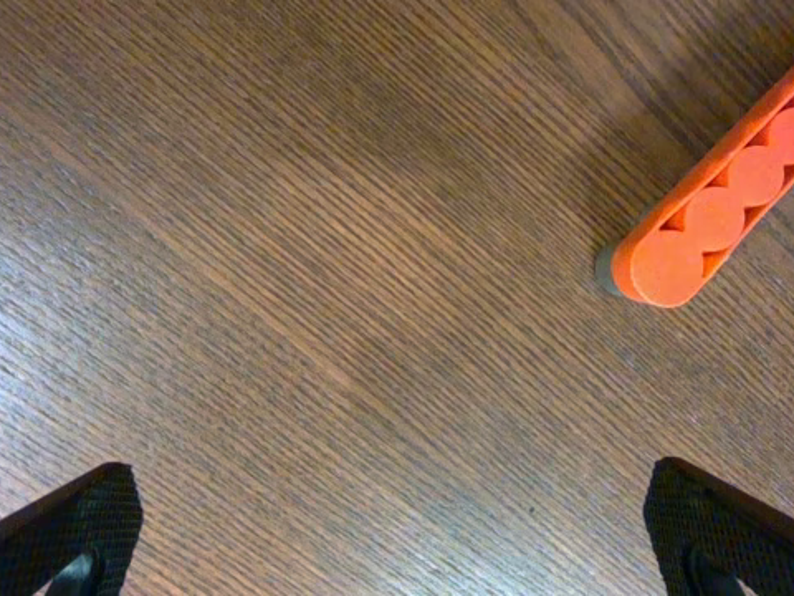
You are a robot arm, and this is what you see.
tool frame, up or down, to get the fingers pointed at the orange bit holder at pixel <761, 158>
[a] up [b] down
a
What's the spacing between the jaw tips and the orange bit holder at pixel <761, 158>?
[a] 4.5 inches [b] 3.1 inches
a
